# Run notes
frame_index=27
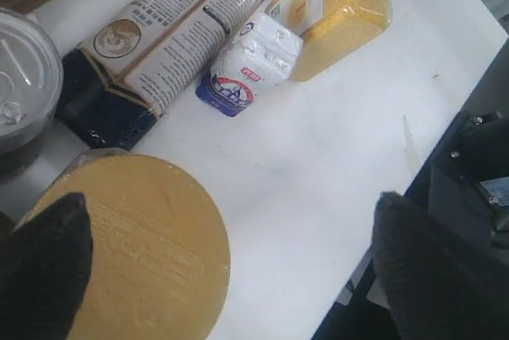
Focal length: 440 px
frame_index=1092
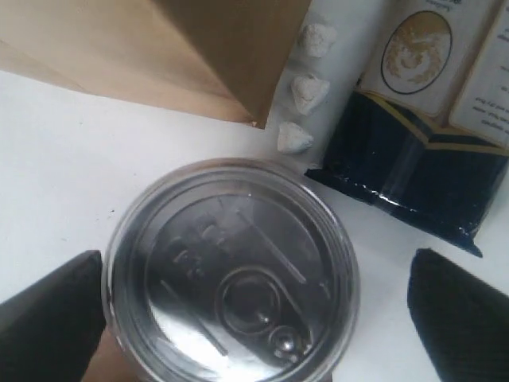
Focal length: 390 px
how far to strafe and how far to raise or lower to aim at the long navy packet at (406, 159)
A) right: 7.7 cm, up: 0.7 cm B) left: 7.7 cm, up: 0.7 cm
A
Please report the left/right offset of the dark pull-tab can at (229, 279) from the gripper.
Left: 0.9 cm
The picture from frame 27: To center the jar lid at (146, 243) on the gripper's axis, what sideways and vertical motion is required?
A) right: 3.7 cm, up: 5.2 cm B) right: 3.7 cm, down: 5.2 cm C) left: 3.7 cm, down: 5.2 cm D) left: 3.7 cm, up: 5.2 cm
C
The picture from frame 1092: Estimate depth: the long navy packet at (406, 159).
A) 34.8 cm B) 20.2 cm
B
